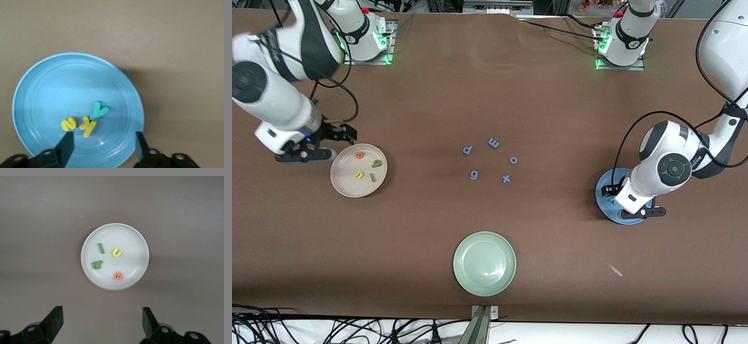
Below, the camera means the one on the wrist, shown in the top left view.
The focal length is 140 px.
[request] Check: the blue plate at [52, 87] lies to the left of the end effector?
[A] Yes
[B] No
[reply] A
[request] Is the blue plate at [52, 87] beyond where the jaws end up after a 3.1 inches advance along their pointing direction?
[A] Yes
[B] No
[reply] B
